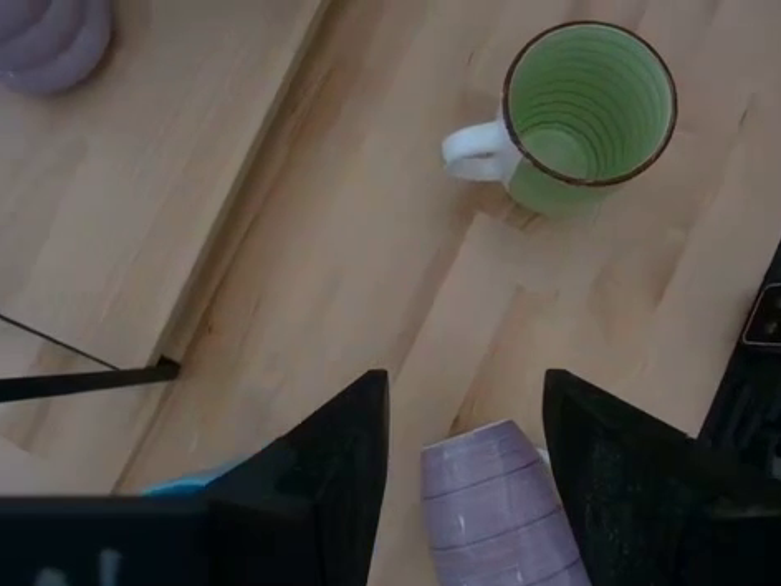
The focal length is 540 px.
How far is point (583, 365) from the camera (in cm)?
36.1
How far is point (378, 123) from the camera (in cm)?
37.6
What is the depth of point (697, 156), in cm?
37.3
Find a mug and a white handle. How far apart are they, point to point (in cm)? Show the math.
Mug: pixel (579, 131), depth ≈ 35.1 cm
White handle: pixel (474, 146), depth ≈ 28.8 cm
Gap across the image ≈ 8.1 cm
Depth gap = 35.1 - 28.8 = 6.3 cm
Total distance = √(gap across the image² + depth gap²) = √(8.1² + 6.3²) = 10.3 cm
